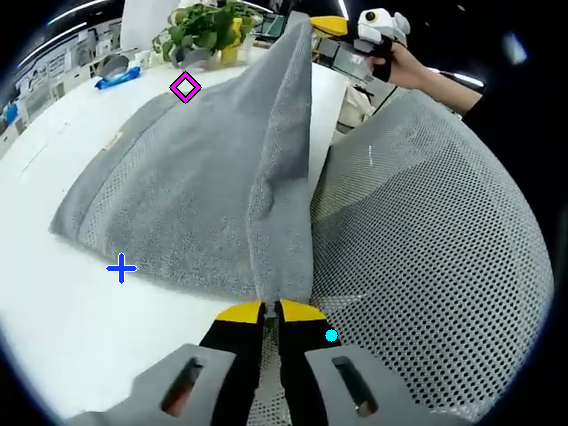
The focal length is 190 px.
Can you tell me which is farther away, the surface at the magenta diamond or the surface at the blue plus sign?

surface at the magenta diamond

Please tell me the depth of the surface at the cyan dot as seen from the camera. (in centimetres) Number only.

6.7

